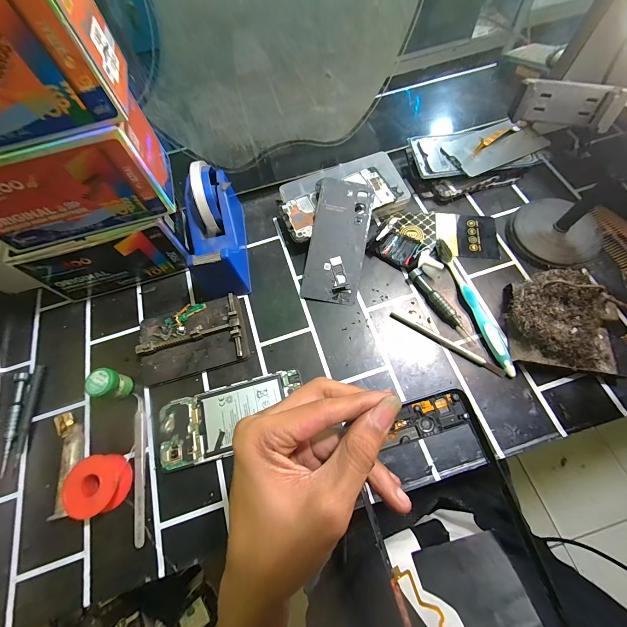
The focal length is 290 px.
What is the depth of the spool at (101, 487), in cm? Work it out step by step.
Opposite edges: (61, 487), (131, 487)
Real span parallel to the image plane ≈ 7.1 cm
Apparent span = 131 − 61 = 70 px
Distance = focal length × real span / apparent span = 290 × 7.1 / 70 = 29.4 cm
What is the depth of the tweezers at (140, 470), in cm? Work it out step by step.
Opposite edges: (139, 394), (140, 548)
Real span parallel to the image plane ≈ 16.3 cm
Apparent span = √((140 − 139)² + (548 − 394)²) = 154 px
Distance = focal length × real span / apparent span = 290 × 16.3 / 154 = 30.7 cm
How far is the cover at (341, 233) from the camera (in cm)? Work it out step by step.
Opposite edges: (348, 181), (327, 302)
Real span parallel to the image plane ≈ 16.4 cm
Apparent span = √((348 − 327)² + (302 − 181)²) = 123 px
Distance = focal length × real span / apparent span = 290 × 16.4 / 123 = 38.7 cm
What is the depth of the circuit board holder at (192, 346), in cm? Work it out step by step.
Opposite edges: (135, 353), (243, 320)
Real span parallel to the image plane ≈ 14.0 cm
Apparent span = √((243 − 135)² + (353 − 320)²) = 113 px
Distance = focal length × real span / apparent span = 290 × 14.0 / 113 = 35.9 cm
